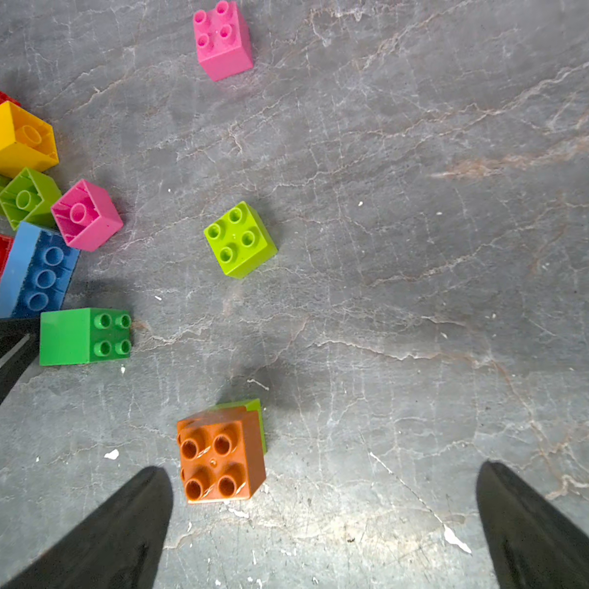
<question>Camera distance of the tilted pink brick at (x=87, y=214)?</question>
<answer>22.3 centimetres from the camera.</answer>
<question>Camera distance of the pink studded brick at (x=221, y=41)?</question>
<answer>21.5 centimetres from the camera.</answer>
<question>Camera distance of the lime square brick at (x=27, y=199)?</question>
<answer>24.2 centimetres from the camera.</answer>
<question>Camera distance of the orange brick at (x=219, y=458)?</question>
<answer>14.9 centimetres from the camera.</answer>
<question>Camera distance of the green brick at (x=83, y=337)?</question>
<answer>20.2 centimetres from the camera.</answer>
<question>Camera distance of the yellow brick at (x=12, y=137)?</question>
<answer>23.1 centimetres from the camera.</answer>
